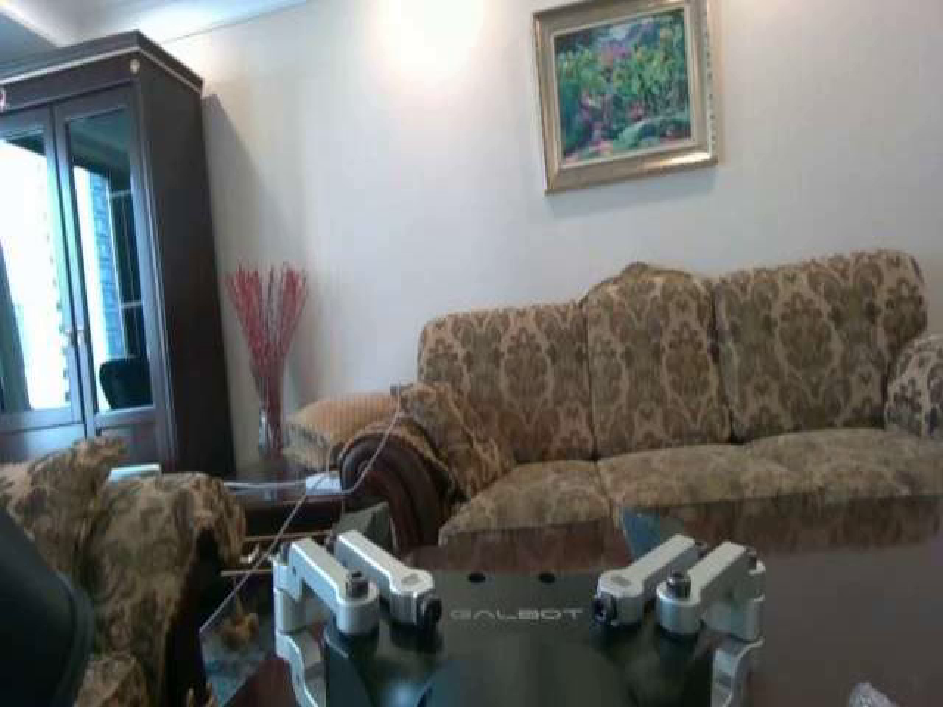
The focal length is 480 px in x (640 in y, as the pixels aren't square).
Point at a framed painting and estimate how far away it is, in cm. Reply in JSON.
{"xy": [624, 65], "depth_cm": 224.4}
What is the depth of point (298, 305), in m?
2.479
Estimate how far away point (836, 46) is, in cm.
212.6
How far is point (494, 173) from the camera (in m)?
2.361
